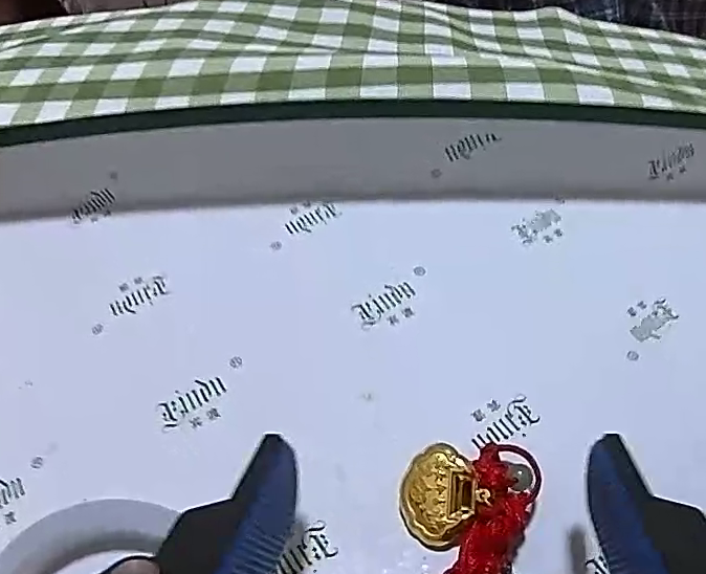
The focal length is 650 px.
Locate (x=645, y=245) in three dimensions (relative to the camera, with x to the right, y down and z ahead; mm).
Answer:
(91, -13, 188)

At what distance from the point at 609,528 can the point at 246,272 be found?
121mm

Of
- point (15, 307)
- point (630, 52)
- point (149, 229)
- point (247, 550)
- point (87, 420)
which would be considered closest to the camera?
point (247, 550)

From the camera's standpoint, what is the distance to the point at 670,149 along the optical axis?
19.3 cm

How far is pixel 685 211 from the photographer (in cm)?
20.0

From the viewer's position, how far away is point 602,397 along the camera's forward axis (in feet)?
0.49

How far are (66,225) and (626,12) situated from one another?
0.48 m

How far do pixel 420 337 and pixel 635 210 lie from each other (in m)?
0.09

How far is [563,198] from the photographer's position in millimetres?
203

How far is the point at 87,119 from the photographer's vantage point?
0.18 metres

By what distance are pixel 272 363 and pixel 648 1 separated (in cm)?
51.8

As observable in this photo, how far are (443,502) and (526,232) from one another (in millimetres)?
97

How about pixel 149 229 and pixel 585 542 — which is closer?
pixel 585 542

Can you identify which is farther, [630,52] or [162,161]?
[630,52]

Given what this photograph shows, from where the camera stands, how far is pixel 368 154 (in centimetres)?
19.4

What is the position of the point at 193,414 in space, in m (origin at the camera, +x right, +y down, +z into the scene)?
(-0.039, 0.030, 0.151)

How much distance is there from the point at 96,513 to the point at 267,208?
109 millimetres

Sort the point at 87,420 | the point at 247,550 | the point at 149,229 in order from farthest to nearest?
the point at 149,229
the point at 87,420
the point at 247,550

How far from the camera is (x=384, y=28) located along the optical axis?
0.32 m

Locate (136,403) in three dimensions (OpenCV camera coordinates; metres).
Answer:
(-0.054, 0.029, 0.153)

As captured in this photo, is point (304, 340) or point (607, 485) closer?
point (607, 485)

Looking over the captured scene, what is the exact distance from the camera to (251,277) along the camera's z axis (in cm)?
18.1

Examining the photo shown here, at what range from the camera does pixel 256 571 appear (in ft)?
0.31
